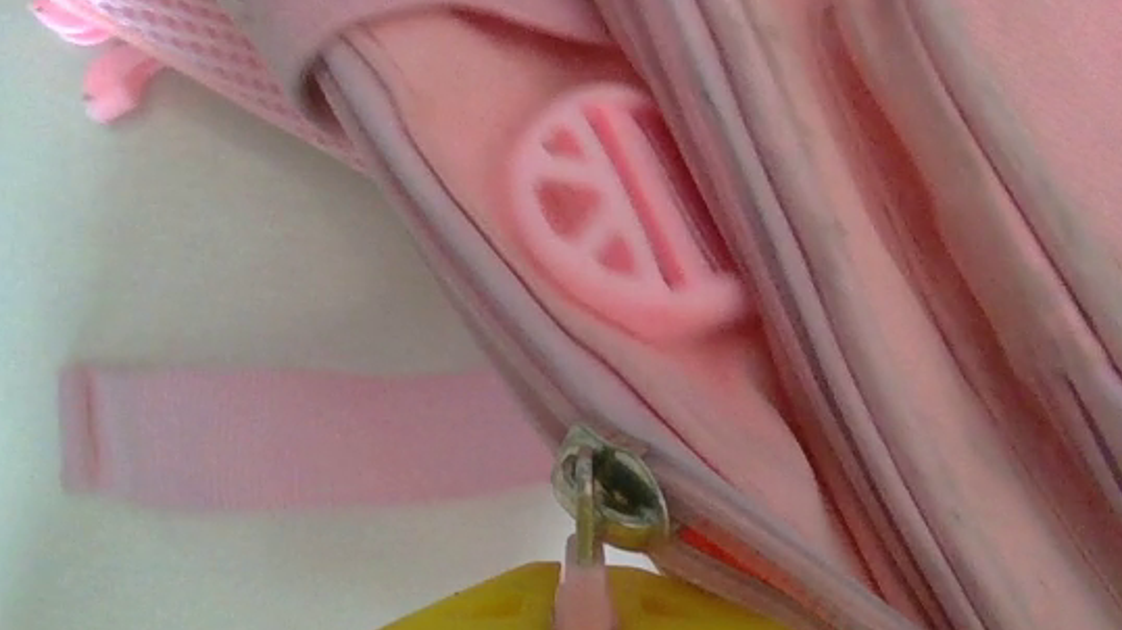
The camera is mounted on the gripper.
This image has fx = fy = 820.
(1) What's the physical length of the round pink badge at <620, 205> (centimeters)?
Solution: 3.0
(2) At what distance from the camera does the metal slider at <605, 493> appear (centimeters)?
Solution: 7.5
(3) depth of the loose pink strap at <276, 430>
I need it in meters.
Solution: 0.180
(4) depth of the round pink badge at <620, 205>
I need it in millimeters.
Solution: 91
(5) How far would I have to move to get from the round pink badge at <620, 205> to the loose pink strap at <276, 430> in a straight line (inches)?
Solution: 4.7
